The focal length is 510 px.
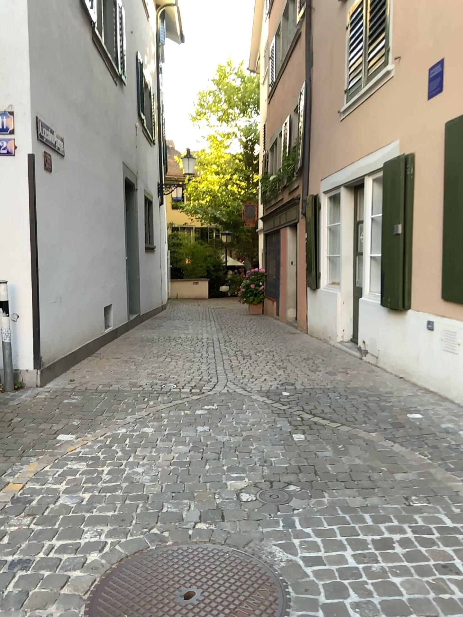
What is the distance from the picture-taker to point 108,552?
83.9 inches

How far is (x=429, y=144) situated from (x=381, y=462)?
3.02 meters

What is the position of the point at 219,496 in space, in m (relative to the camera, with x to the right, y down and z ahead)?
(-0.06, 1.00, 2.63)

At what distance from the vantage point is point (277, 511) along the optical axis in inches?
97.4

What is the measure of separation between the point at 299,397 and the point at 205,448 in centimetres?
145

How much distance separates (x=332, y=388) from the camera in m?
4.85

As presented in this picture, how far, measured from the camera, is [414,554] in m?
2.09

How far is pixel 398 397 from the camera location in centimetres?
445

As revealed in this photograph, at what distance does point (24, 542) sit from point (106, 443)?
1197mm

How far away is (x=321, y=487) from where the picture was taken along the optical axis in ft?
8.98

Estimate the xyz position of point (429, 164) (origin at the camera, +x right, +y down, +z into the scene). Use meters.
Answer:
(1.80, -1.25, 4.65)

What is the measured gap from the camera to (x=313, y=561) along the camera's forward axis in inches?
80.7

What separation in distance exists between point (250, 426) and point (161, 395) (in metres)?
1.18

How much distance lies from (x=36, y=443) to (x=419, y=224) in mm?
3781

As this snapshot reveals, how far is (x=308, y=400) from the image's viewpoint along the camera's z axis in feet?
14.6

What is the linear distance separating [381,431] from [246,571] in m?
1.89

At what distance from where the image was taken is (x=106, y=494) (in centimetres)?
265

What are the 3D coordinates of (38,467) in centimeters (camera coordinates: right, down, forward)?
(-112, 97, 300)
